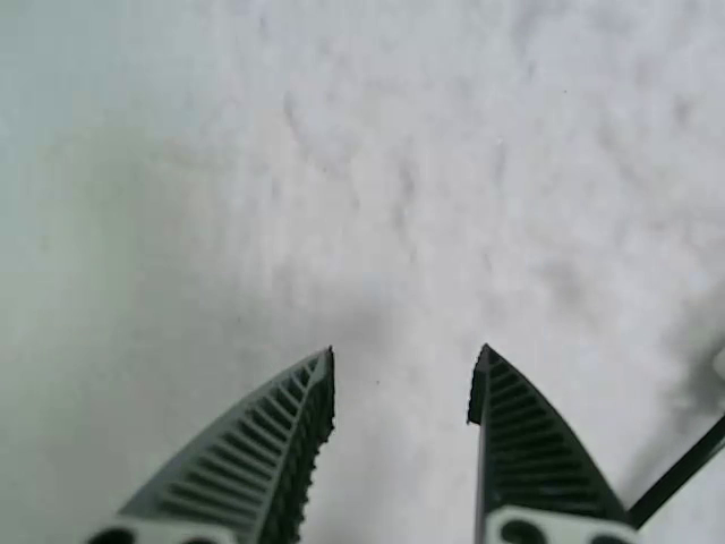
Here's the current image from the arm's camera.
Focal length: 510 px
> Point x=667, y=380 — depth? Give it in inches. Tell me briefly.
Point x=667, y=380 lies at roughly 5.6in from the camera.
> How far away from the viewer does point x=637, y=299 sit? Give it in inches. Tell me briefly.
The camera sees point x=637, y=299 at a depth of 5.7in.
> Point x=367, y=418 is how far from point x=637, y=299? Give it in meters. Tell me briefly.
Going straight from point x=637, y=299 to point x=367, y=418 covers 0.084m.
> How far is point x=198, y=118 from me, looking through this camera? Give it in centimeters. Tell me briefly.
The distance from the camera to point x=198, y=118 is 16.9cm.
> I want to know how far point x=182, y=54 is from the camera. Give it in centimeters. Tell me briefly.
The z-distance from the camera to point x=182, y=54 is 17.2cm.
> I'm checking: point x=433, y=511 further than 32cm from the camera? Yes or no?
No
